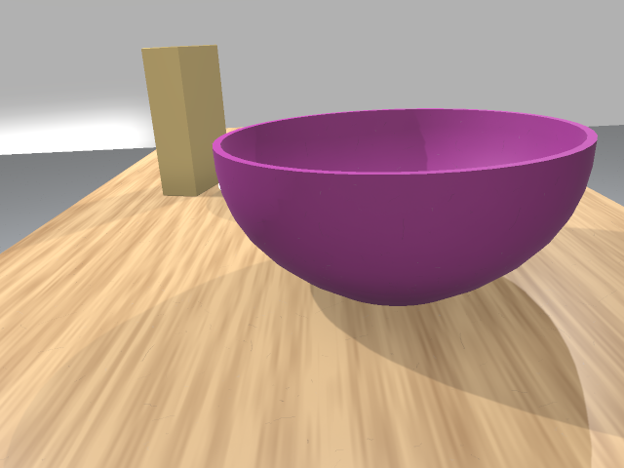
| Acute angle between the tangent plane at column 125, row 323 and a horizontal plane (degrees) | 0 degrees |
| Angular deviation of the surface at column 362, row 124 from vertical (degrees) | 3 degrees |
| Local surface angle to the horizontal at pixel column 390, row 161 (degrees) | 65 degrees |
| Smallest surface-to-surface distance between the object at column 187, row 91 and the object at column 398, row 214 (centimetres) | 17.1 centimeters |
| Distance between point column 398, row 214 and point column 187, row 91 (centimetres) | 37.3 centimeters |
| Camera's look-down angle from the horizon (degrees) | 20 degrees |
